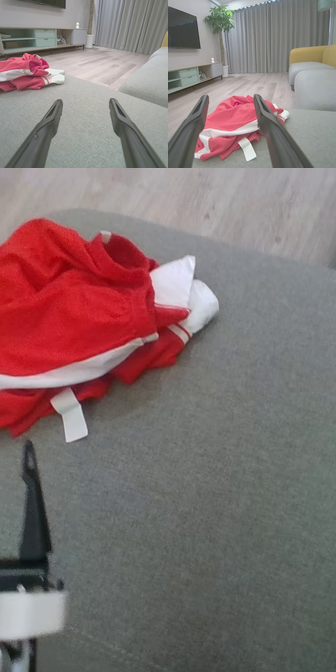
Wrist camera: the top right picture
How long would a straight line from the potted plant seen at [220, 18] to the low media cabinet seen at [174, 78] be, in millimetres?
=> They're about 1958 mm apart.
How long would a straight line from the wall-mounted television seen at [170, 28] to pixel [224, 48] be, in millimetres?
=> They're about 2229 mm apart.
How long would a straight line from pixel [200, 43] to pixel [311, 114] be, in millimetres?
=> They're about 2913 mm apart.
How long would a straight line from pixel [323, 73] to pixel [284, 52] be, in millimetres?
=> They're about 2496 mm apart.
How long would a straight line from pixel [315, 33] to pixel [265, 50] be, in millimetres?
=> They're about 1319 mm apart.
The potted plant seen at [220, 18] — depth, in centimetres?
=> The depth is 284.1 cm.
